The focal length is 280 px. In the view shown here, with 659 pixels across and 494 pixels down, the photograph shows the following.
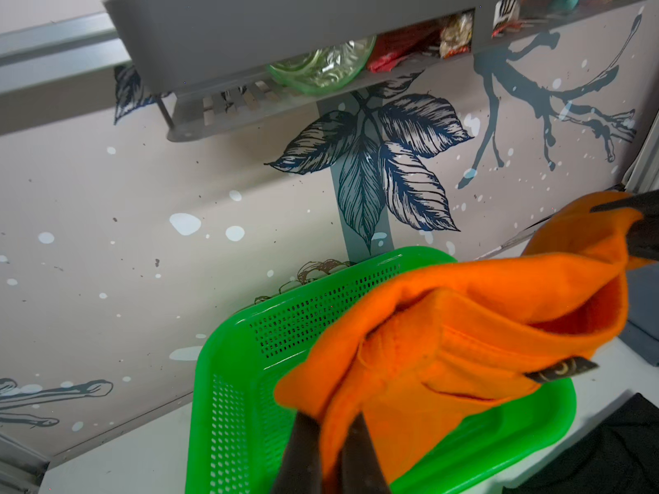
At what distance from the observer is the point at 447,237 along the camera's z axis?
51.8 centimetres

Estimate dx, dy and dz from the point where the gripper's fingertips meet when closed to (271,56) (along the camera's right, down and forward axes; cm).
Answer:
(-3.0, -13.7, 4.0)

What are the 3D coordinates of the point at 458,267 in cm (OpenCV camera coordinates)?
(4.7, 0.7, 10.0)

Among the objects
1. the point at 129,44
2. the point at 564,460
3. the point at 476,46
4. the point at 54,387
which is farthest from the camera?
the point at 54,387

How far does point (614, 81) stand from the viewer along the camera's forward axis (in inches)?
18.98

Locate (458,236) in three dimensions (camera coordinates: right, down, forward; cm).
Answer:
(24.8, -1.9, 52.8)

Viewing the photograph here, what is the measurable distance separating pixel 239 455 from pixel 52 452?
0.33 metres

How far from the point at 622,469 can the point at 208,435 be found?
41.4 centimetres

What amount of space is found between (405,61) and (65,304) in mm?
430

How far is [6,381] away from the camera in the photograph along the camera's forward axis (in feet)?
1.15

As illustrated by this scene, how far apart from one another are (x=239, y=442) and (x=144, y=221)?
0.881ft

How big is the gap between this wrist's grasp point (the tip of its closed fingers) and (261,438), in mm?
340

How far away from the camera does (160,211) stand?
1.060 ft

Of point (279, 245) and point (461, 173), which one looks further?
point (461, 173)

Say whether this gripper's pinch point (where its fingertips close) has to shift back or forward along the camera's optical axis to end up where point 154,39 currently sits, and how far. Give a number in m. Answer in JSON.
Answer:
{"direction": "forward", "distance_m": 0.027}

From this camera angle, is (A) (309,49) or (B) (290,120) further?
(B) (290,120)

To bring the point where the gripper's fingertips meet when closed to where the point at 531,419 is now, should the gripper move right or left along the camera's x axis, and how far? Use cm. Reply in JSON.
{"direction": "right", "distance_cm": 18.9}

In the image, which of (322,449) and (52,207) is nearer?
(322,449)

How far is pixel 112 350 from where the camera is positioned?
38.1 cm

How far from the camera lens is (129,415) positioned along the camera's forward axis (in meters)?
0.44

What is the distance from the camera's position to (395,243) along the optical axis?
0.48 m

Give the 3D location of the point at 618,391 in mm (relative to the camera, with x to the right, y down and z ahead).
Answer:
(339, 158, 323)

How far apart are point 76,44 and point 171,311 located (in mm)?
291

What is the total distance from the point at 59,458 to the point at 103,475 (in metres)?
0.10

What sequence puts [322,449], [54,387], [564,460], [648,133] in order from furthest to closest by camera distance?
[648,133]
[54,387]
[564,460]
[322,449]

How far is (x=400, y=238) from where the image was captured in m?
0.48

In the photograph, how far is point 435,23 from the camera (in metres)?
0.15
